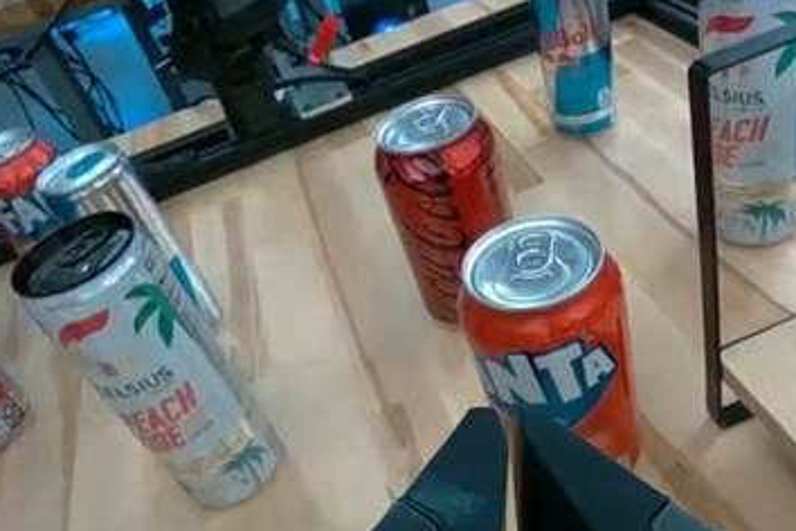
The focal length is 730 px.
Excluding the object nearer the right edge of the view, which one remains, the red cola can at pixel (439, 174) or the silver can at pixel (88, 183)?
A. the red cola can
B. the silver can
=> B.
In Hebrew reading order, which of the silver canned beverage at pixel (109, 304) or the red cola can at pixel (439, 174) would be read first?
A. the silver canned beverage
B. the red cola can
=> B.
Would the test x < width / 2 evaluate to true for the blue can at pixel (570, 1)?
A. no
B. yes
=> A.
Tapping the silver can at pixel (88, 183) on its left edge sends it which way, toward the centre or away from the centre of the image?
A. toward the centre
B. away from the centre
=> A.
Swinging the camera left or right would put the silver canned beverage at pixel (109, 304) closer to the centre of view. Which is it?
A. left
B. right
=> A.
